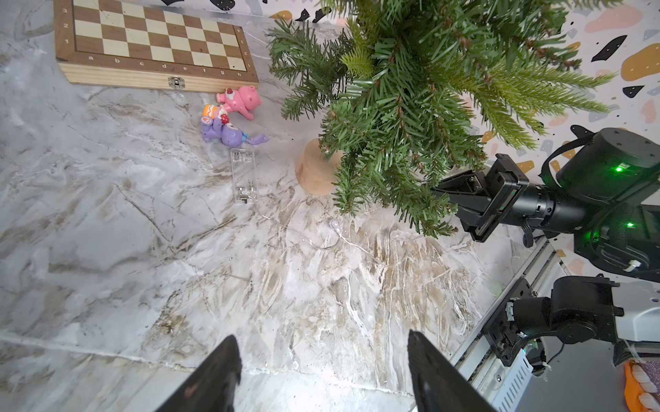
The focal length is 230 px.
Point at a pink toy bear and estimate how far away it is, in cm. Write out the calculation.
Pixel: (239, 102)
Edges: (234, 111), (243, 86)
Span in the image = √((243 - 234)² + (111 - 86)²) = 27 px
Actual span ≈ 4.0 cm
Depth = focal length · actual span / span in the image = 230 · 4.0 / 27 = 34.1 cm
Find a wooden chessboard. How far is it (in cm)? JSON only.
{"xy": [122, 43], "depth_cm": 31.0}
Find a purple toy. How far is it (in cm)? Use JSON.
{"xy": [216, 130], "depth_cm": 32.7}
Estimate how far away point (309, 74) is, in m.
0.24
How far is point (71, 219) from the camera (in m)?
0.25
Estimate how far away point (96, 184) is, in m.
0.27
